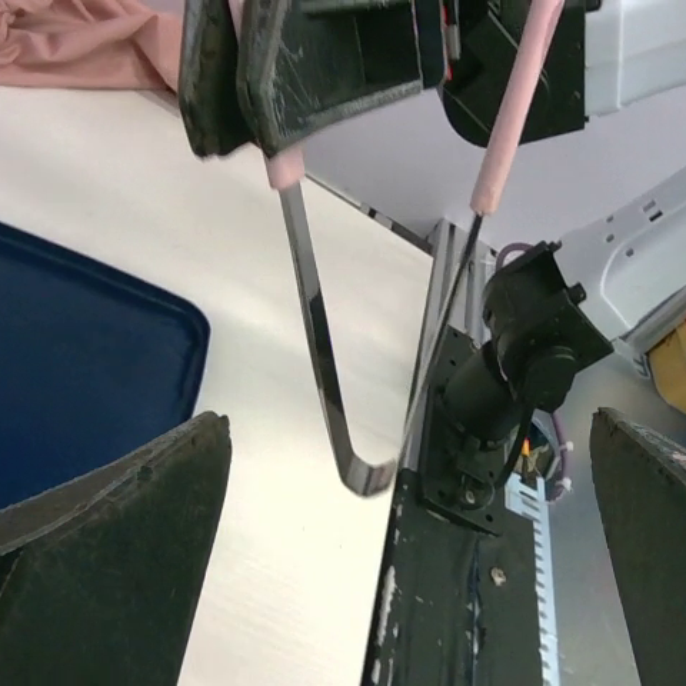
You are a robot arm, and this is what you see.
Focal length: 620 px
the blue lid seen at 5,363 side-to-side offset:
8.2 in left
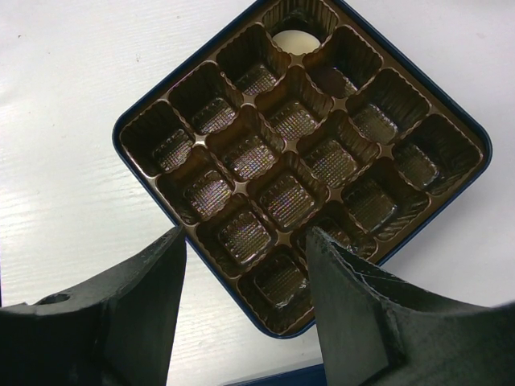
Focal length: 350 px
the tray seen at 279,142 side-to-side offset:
0.9 in right
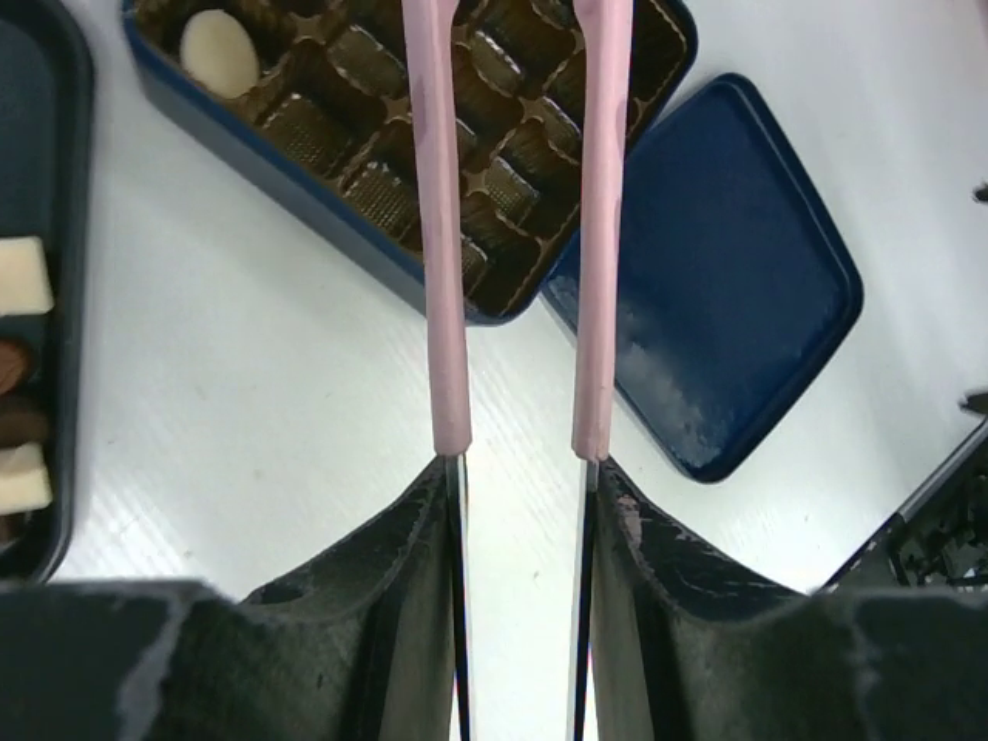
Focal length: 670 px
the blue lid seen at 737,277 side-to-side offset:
5.1 in right
